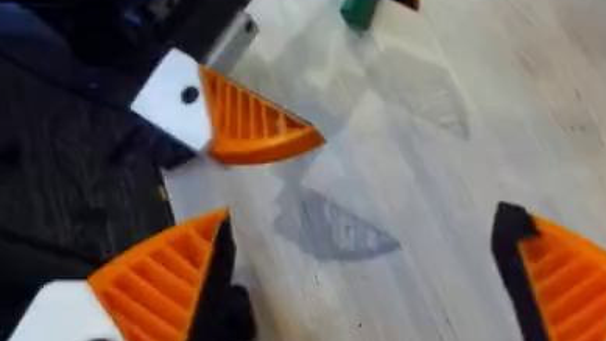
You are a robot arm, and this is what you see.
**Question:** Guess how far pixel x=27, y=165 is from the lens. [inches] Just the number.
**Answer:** 73.0

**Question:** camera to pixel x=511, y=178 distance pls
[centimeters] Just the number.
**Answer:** 40.5

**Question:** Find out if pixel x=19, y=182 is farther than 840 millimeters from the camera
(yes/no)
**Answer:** Yes.

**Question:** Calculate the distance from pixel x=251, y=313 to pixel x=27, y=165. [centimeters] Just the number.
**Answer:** 163.5

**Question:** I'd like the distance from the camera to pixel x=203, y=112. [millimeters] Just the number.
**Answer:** 295

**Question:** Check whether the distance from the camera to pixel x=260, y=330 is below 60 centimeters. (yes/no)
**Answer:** Yes.

